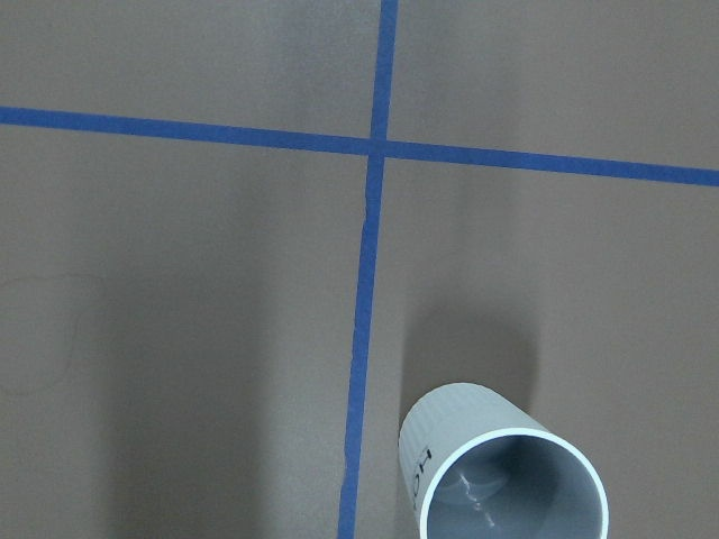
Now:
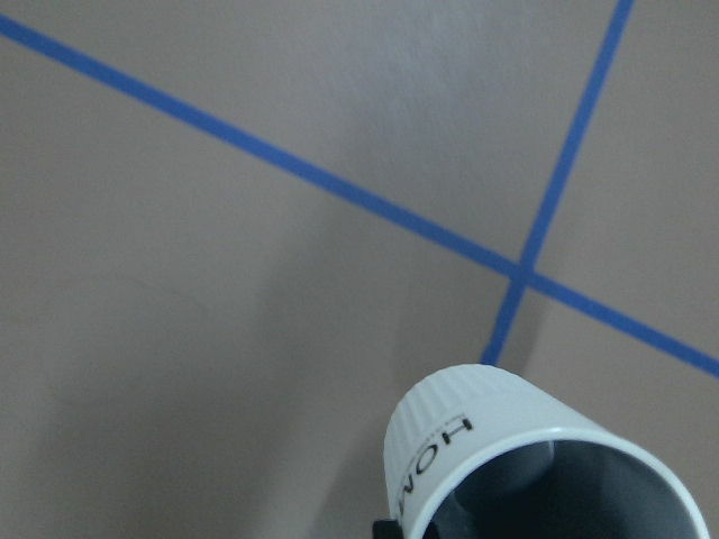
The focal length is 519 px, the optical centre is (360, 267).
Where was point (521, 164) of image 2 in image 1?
[343, 42]
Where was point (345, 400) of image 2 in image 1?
[255, 314]
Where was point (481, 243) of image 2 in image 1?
[329, 132]
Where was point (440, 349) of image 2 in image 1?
[324, 242]
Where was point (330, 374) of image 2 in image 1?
[234, 297]
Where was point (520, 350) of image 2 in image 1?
[398, 218]
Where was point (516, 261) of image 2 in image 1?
[368, 137]
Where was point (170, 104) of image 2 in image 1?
[1, 112]
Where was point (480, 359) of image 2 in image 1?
[364, 239]
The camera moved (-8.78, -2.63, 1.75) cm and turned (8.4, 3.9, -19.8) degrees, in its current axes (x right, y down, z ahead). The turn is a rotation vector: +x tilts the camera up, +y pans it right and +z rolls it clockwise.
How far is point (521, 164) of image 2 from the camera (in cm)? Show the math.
Same point in image 1: (343, 42)
Lens distortion: small
Corrected for the turn = (343, 42) rotated by (-8.4, -3.9, 19.8) degrees = (371, 127)
Shift in x = 371 - 521 = -150 px
Pixels from centre = 371 - 360 = 11 px
Depth = (focal length * move right - pixels from centre * move ahead) / shift = (519 * (-8.78) - 11 * 1.75) / (-150) = (-4556.82 - 19.25) / (-150) = -4576.07 / (-150) = 30.5 cm
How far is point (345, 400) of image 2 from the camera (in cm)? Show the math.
Same point in image 1: (255, 314)
Lens distortion: small
Corrected for the turn = (255, 314) rotated by (-8.4, -3.9, 19.8) degrees = (192, 346)
Shift in x = 192 - 345 = -153 px
Pixels from centre = 192 - 360 = -168 px
Depth = (focal length * move right - pixels from centre * move ahead) / shift = (519 * (-8.78) - (-168) * 1.75) / (-153) = (-4556.82 - (-294)) / (-153) = -4262.82 / (-153) = 27.9 cm
